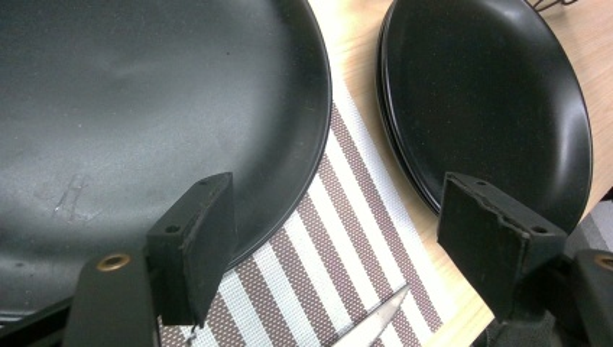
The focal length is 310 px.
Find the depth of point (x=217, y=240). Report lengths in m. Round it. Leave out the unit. 0.08
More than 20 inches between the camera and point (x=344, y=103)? no
